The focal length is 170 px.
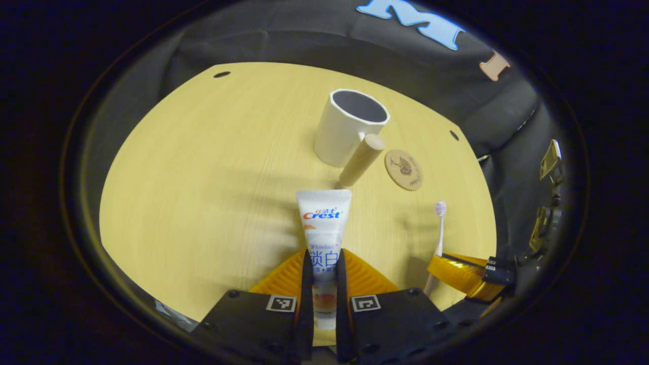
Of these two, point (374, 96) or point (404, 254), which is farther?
point (374, 96)

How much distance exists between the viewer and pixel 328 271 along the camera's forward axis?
0.388 feet

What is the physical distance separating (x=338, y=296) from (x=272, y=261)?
11.9 centimetres

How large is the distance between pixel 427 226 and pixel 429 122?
445mm

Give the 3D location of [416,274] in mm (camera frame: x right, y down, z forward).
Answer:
(154, 168, 200)

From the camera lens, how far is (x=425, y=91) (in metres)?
0.475

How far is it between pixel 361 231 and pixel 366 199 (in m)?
0.058

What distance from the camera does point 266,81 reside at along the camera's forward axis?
13.09 inches

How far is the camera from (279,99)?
0.305 m

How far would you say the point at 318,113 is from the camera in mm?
309

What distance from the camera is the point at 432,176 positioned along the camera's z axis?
1.047 feet

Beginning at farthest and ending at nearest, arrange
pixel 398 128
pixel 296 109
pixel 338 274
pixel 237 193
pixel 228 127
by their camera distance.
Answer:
pixel 398 128, pixel 296 109, pixel 228 127, pixel 237 193, pixel 338 274

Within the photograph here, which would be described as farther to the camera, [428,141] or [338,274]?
[428,141]

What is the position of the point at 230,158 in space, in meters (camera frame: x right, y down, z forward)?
(-0.144, -0.048, 0.216)

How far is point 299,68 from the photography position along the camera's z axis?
0.403 metres

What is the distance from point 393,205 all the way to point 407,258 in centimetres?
10.6

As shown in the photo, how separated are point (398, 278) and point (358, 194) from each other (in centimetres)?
16.6

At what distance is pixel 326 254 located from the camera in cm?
12.5

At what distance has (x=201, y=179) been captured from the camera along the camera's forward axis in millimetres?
188

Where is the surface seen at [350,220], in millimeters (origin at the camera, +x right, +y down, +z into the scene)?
(36, 54, 220)

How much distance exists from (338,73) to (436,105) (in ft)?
1.567

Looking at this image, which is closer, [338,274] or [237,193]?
[338,274]

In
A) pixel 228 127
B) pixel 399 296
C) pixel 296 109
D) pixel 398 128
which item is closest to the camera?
pixel 399 296
